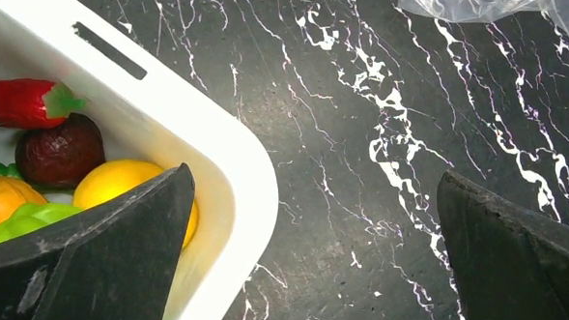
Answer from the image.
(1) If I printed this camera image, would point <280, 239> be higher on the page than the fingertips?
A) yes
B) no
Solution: B) no
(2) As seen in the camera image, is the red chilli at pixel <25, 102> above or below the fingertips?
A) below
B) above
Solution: B) above
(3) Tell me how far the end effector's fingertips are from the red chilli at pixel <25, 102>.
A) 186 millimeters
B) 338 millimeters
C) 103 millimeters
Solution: A) 186 millimeters
